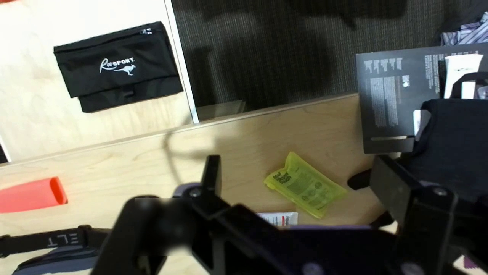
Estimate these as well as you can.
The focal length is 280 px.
**Question:** Longest visible extent of the yellow packet? Round it.
**Answer:** 8cm

**Question:** Tell me how far into the scene the yellow packet sits, measured from the camera. Round it.
**Answer:** 37cm

**Question:** Determine whether the yellow packet is wider than 3cm.
**Answer:** yes

